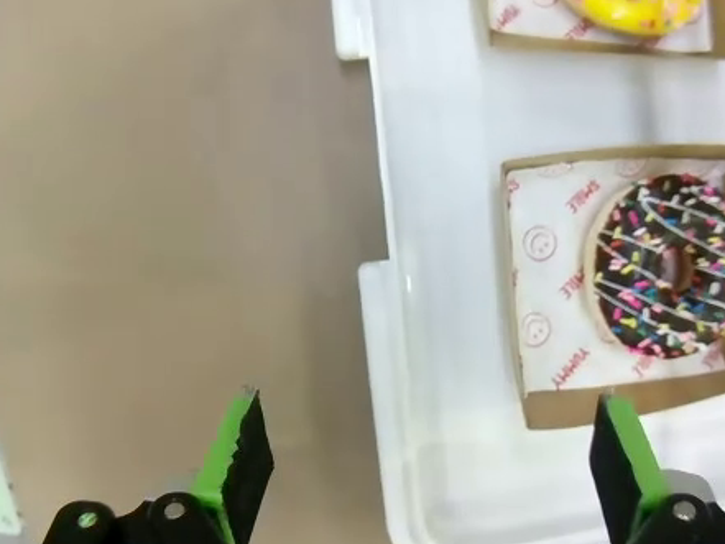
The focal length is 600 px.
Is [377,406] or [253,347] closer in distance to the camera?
[377,406]

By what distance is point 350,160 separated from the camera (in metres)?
0.30

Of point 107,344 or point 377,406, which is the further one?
point 107,344

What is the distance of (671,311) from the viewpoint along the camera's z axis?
26.1 cm

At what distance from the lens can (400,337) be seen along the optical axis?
0.28 metres

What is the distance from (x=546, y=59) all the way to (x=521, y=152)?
5.2 centimetres

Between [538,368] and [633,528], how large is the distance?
210mm

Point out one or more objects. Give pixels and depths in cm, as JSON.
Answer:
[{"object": "sprinkled chocolate donut", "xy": [673, 267], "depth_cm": 26.0}]

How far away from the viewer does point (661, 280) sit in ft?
0.85

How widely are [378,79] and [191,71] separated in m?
0.10

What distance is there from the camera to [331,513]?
1.046ft

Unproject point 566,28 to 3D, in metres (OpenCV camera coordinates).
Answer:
(0.106, -0.128, 0.282)

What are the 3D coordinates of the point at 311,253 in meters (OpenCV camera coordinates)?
(-0.026, -0.009, 0.304)

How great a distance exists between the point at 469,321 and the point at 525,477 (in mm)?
96

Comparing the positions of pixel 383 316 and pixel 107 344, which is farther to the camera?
pixel 107 344

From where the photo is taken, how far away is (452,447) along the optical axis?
0.31 metres

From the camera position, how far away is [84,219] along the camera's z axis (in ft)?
1.00

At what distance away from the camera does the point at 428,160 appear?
0.29 metres
